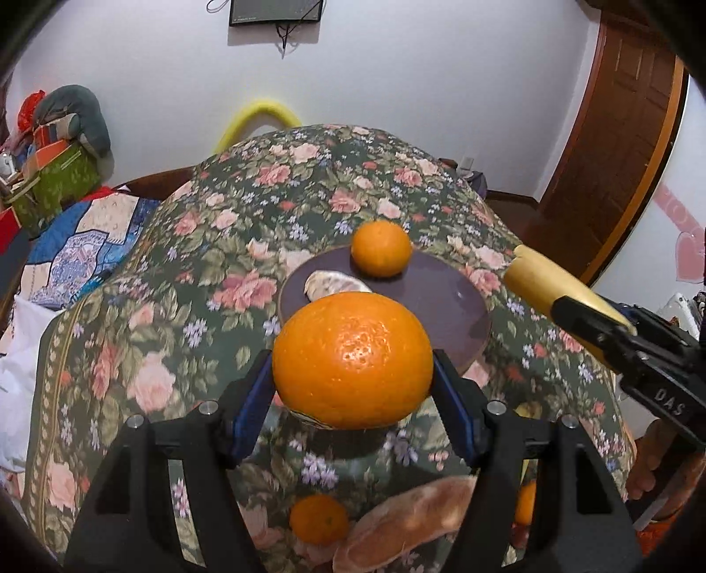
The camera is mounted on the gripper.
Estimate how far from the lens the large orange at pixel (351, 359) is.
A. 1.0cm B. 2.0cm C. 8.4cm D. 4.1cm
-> C
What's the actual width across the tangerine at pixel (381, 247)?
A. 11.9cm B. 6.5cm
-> B
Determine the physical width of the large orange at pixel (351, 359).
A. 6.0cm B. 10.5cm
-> A
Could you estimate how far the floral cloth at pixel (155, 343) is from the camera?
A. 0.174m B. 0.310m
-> A
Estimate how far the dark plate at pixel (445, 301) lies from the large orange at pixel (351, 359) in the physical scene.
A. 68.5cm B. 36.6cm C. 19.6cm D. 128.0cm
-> C
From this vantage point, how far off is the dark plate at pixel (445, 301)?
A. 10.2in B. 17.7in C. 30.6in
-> A
